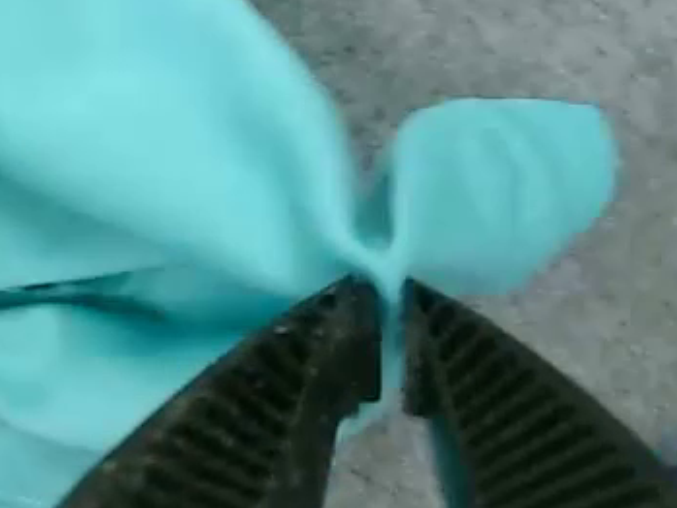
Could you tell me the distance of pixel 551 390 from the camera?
4.28 inches

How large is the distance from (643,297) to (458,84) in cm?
10.0

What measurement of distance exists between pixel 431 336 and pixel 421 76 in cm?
16.1

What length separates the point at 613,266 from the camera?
296 millimetres

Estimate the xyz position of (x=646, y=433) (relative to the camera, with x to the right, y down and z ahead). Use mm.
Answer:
(108, 63, 307)

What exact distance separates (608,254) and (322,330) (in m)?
0.19

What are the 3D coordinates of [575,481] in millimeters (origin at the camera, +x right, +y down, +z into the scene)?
(25, 24, 94)

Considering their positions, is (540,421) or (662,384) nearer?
(540,421)

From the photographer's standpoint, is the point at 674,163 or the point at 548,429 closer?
the point at 548,429

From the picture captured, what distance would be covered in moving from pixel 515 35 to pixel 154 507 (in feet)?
0.72

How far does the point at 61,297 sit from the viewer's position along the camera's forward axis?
0.21 meters

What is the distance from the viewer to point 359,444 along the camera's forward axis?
283mm

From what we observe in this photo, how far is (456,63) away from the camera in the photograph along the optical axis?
273mm

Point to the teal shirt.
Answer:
[78,165]

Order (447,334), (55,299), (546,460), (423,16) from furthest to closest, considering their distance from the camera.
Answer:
(423,16) > (55,299) > (447,334) > (546,460)

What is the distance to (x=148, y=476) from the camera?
0.319 ft

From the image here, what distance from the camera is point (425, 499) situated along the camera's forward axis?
291 mm

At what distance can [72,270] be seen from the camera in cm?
19.8
